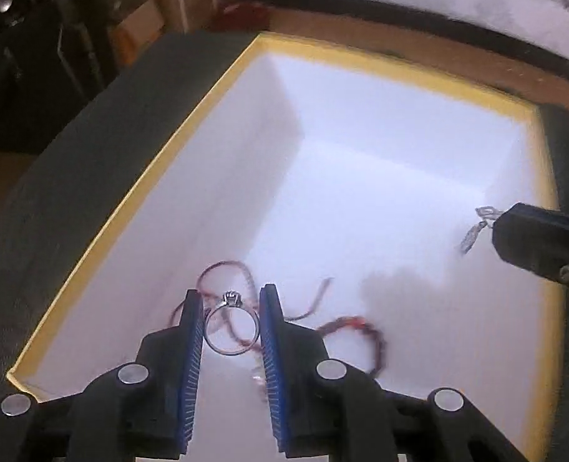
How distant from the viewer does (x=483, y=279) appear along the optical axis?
0.293 m

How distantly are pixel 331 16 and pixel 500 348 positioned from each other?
5.194 feet

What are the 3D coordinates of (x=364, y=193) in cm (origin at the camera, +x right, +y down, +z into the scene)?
(7.3, -3.3, 33.9)

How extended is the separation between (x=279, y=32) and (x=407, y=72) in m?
1.287

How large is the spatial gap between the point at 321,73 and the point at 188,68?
9.00 inches

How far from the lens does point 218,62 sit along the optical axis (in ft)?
1.519

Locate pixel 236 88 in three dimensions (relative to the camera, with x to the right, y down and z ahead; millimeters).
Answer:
(-36, -111, 282)

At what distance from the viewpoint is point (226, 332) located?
0.869ft

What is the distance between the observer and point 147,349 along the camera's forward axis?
0.090m

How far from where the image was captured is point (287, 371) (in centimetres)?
8.4

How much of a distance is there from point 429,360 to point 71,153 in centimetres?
39.6

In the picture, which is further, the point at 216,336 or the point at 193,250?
the point at 193,250

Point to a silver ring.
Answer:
(230, 327)

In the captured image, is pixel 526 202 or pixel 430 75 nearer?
pixel 526 202

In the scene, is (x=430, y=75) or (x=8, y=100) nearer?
(x=430, y=75)

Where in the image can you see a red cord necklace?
[233, 264]

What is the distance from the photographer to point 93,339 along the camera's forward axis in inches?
7.87

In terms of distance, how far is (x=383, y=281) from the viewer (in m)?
0.292

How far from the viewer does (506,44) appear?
1.321 meters
